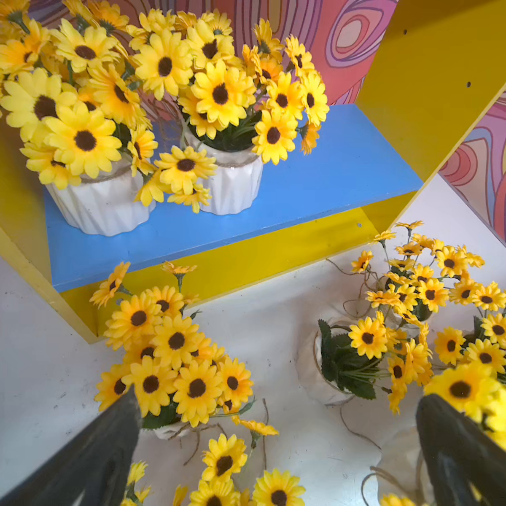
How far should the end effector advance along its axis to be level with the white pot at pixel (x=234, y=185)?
The remaining forward travel before the fingers are even with the white pot at pixel (x=234, y=185) is 226 mm.
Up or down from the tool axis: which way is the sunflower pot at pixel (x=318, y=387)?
For pointing at the sunflower pot at pixel (x=318, y=387), the required vertical shift in the tool frame is down.
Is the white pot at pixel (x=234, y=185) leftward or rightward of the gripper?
Relative to the end effector, the white pot at pixel (x=234, y=185) falls on the left.
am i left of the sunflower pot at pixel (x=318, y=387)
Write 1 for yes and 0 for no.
1
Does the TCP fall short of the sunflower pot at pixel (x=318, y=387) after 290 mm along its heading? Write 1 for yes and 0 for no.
0
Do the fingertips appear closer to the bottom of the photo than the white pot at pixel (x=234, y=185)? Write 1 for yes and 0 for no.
1.
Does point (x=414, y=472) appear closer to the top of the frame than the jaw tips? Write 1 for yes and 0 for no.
0.
